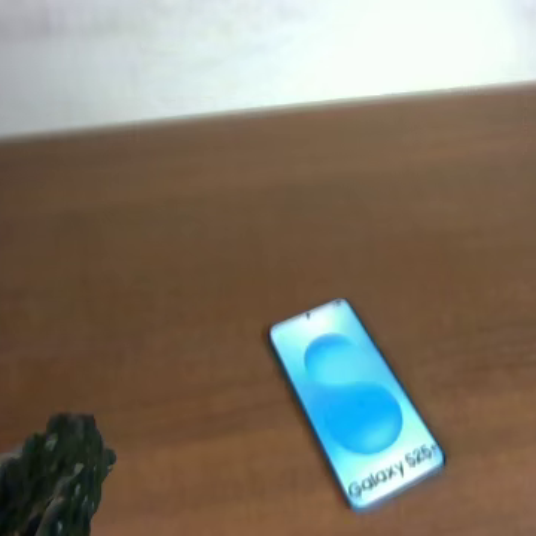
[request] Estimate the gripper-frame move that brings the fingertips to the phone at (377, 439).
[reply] Right by 0.032 m, down by 0.187 m, forward by 0.184 m.
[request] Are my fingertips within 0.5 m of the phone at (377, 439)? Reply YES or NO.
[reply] YES.
